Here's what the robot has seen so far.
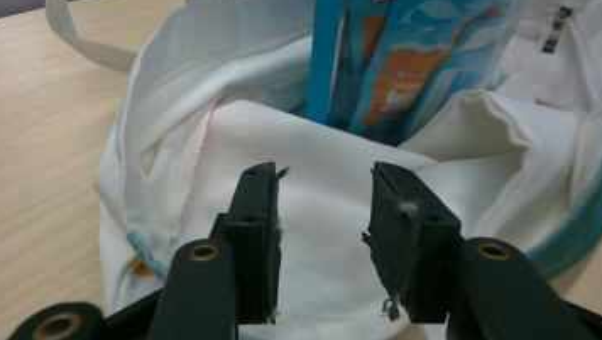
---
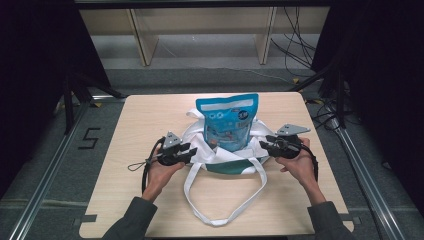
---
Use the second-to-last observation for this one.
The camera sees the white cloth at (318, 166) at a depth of 19 cm.
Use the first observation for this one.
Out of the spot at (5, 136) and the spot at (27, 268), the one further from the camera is the spot at (5, 136).
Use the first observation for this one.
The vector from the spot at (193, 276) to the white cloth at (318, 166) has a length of 13 cm.
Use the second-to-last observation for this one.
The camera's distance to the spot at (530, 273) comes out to 6 cm.
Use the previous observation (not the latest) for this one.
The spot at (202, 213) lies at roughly 18 cm from the camera.
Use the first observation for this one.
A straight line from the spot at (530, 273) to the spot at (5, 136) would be 27 cm long.
